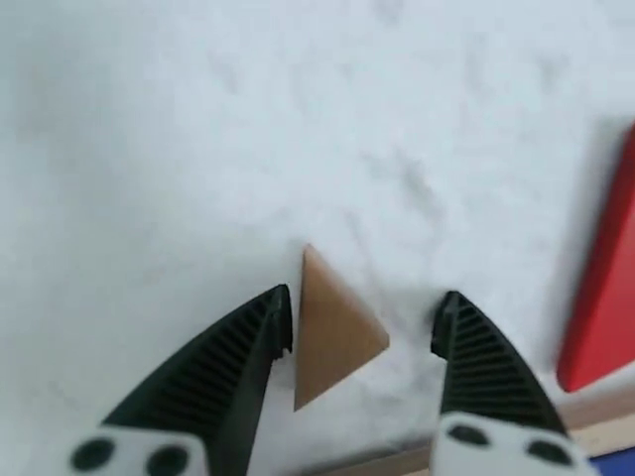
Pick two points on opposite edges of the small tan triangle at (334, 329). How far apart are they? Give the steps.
Actual span ≈ 2.7 cm
Endpoints: (297, 327), (387, 333)
Span in pixels = √((387 − 297)² + (333 − 327)²) = 90 px
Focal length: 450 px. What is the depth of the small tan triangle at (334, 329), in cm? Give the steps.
Distance from the camera = focal length × actual span / span in pixels = 450 × 2.7 / 90 = 13.5 cm
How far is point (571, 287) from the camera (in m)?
0.12
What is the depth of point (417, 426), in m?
0.14
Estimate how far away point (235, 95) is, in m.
0.12
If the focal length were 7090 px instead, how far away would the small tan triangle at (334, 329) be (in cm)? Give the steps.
Distance from the camera = focal length × actual span / span in pixels = 7090 × 2.7 / 90 = 212.7 cm
